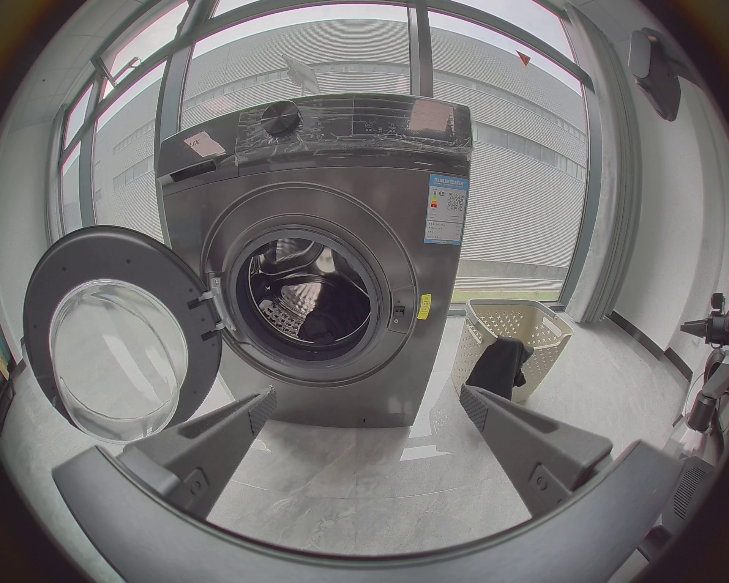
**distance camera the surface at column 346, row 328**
0.527 metres

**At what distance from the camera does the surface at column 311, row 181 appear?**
0.275 metres

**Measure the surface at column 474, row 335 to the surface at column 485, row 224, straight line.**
0.837 metres

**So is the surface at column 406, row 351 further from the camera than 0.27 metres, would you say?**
Yep

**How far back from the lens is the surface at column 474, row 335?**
0.579 metres

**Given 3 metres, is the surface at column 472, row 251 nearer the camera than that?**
Yep

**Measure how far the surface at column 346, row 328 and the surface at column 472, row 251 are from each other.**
1.021 metres

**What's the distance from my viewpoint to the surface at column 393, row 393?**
0.479 metres

